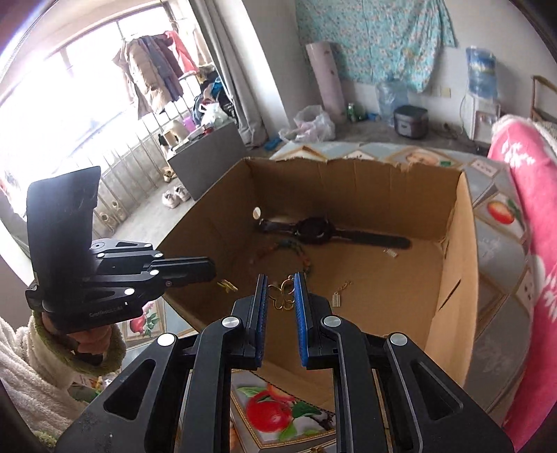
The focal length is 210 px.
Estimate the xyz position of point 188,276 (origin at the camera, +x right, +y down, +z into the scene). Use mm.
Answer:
(-72, 35, 147)

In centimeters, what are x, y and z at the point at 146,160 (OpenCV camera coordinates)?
(-153.5, -76.9, 194.4)

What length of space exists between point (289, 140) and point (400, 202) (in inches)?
55.12

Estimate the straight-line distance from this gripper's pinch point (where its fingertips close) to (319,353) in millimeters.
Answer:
63

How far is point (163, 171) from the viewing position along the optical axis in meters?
2.123

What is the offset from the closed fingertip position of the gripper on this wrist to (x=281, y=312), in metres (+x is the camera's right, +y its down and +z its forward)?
(-0.004, 0.060, 0.110)

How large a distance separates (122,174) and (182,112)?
0.983 m

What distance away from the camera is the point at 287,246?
0.305 metres

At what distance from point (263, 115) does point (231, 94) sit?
1.095 ft

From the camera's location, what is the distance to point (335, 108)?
1563 millimetres

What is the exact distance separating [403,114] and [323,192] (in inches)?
53.29

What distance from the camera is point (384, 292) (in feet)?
0.701

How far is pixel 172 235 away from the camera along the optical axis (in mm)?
224

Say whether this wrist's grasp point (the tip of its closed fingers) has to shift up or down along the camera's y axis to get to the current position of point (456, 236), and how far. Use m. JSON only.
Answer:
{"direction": "up", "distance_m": 0.029}

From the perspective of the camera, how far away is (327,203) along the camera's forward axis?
11.18 inches

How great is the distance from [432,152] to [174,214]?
160.2cm

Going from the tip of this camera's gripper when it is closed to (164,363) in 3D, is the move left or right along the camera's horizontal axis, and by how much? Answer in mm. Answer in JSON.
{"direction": "left", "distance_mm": 41}

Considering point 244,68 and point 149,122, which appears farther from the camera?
point 149,122

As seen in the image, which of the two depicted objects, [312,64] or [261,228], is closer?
[261,228]

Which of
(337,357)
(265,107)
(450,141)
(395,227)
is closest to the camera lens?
(337,357)

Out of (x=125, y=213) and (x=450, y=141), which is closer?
(x=450, y=141)

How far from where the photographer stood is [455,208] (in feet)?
0.584

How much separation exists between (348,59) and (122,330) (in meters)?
2.072

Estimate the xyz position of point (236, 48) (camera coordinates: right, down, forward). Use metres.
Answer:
(-0.371, -1.386, 1.182)

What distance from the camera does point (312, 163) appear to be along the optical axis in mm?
252

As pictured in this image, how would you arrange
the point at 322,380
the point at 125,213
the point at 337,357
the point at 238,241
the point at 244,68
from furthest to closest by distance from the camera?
the point at 125,213 → the point at 244,68 → the point at 238,241 → the point at 322,380 → the point at 337,357

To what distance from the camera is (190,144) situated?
1256mm
